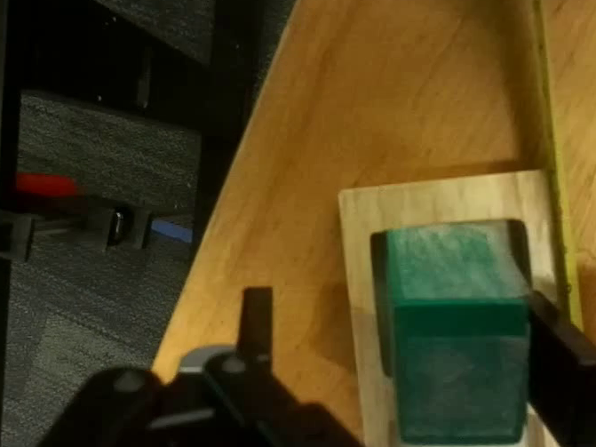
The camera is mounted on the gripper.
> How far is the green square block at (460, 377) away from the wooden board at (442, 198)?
About 5.3 centimetres apart.
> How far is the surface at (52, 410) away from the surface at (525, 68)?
About 119.4 centimetres apart.
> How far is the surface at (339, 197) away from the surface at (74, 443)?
About 10.6 centimetres apart.
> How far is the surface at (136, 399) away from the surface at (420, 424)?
About 6.9 centimetres apart.
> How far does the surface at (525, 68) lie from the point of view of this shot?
Its depth is about 17.7 centimetres.
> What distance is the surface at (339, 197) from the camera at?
I'd estimate 18.3 centimetres.
